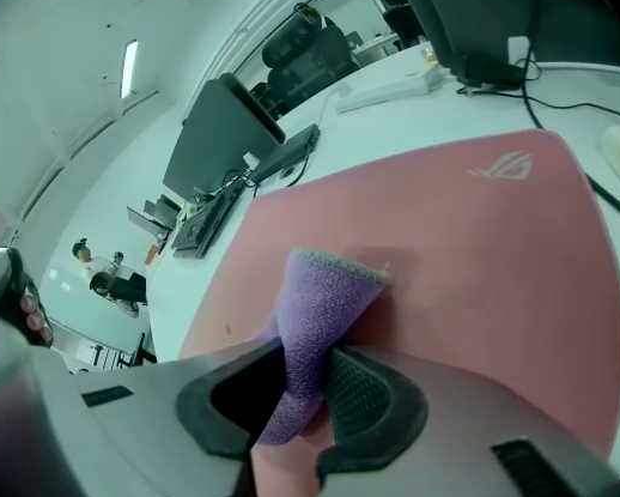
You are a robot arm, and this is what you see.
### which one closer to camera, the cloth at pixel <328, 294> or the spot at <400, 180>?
the cloth at pixel <328, 294>

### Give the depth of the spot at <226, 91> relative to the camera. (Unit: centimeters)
30.4 centimeters

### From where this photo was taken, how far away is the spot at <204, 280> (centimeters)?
32.6 centimeters

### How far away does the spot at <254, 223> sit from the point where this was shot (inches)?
11.5 inches

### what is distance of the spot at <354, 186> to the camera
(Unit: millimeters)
189 millimeters

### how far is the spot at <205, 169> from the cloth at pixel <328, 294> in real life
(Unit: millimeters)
715 millimeters

